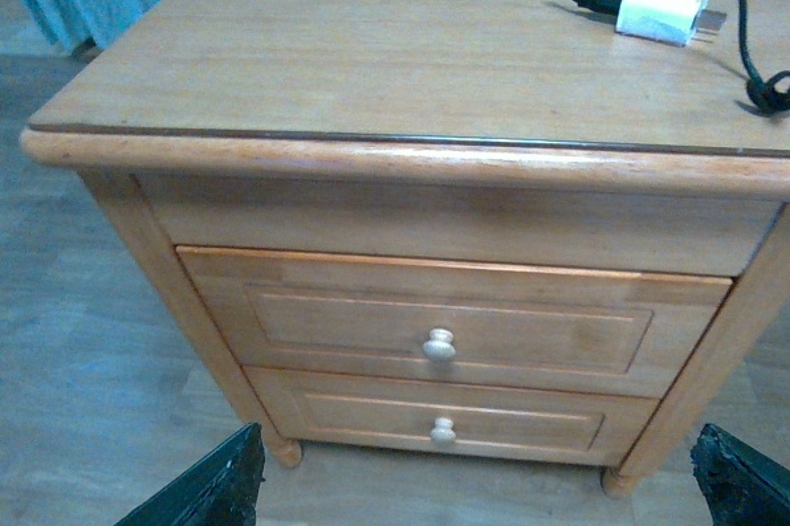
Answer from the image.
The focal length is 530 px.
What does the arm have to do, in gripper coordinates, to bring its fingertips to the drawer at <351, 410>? 81 mm to the left, 265 mm down and 324 mm forward
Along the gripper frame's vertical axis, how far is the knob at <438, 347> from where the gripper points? 140 mm down
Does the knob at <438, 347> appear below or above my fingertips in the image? above
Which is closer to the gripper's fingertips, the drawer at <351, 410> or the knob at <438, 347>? knob
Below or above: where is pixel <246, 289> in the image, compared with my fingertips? above
